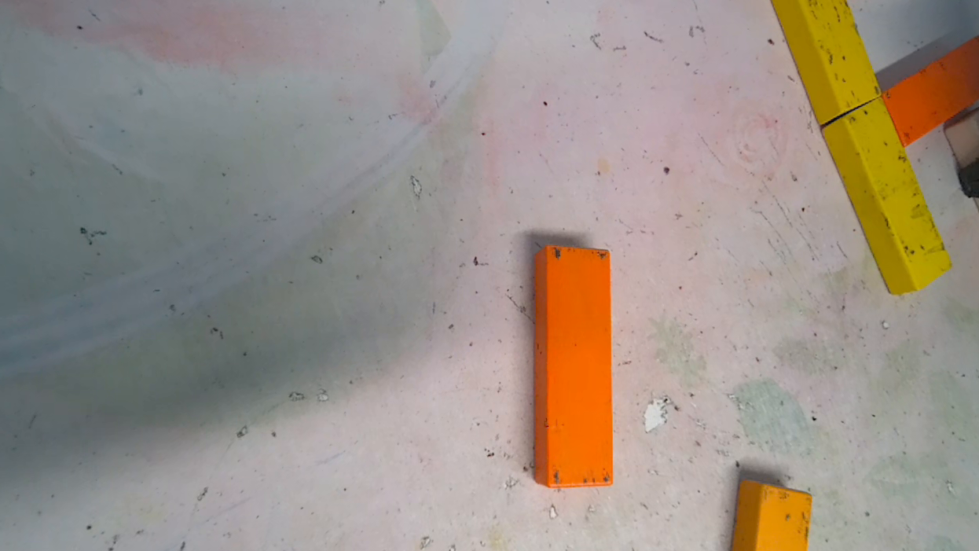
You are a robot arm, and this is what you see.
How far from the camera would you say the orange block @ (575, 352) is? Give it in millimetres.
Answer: It's about 207 mm away.
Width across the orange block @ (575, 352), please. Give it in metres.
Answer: About 0.031 m, judging by the image.
